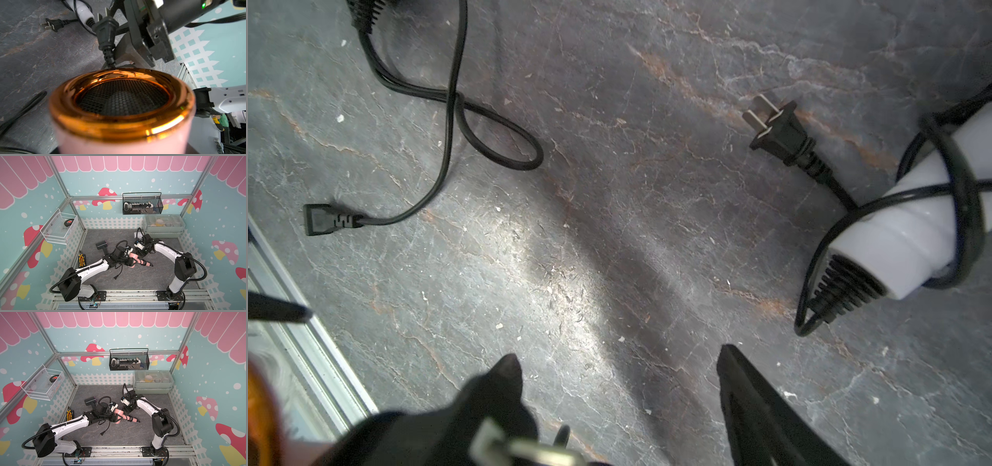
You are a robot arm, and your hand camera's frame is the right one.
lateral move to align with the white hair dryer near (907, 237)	Right: 5.0 inches
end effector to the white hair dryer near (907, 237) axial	1.5 inches
